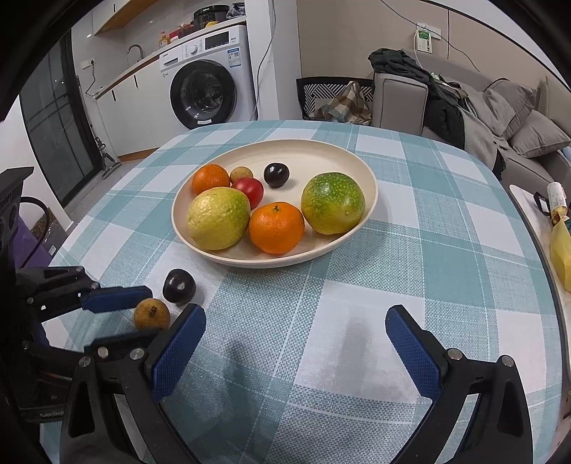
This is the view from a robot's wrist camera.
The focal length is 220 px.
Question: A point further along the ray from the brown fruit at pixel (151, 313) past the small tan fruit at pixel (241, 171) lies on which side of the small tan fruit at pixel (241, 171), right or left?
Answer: right

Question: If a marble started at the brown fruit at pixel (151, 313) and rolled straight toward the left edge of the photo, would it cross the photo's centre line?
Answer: no

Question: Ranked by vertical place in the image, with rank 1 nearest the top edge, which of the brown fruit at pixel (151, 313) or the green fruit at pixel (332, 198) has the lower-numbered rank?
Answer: the green fruit

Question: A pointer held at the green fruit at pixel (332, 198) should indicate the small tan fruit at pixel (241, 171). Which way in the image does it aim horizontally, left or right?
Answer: left

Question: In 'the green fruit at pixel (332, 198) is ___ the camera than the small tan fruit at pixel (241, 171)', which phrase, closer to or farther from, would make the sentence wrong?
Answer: farther from

